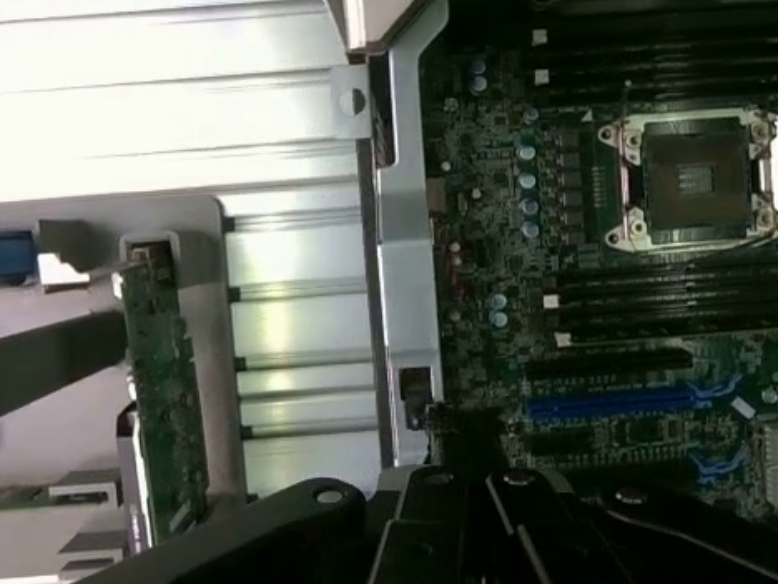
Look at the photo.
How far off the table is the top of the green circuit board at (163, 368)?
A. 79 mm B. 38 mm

A.

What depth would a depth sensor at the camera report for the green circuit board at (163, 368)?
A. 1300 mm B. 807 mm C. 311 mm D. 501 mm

C.

